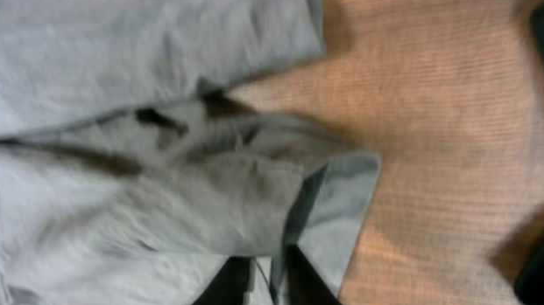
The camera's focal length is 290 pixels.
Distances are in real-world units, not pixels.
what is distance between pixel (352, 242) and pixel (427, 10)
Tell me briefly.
The Euclidean distance from pixel (352, 242) to pixel (427, 10) measures 104 millimeters.
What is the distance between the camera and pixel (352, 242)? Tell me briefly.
The camera is separated from pixel (352, 242) by 137 millimeters.
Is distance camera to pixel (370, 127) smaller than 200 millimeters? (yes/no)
Yes
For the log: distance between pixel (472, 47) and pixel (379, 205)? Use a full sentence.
A string stretched from pixel (472, 47) to pixel (379, 205) would measure 73 millimeters.
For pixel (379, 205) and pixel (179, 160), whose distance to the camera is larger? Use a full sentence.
Of pixel (379, 205) and pixel (179, 160), the more distant from the viewpoint is pixel (179, 160).
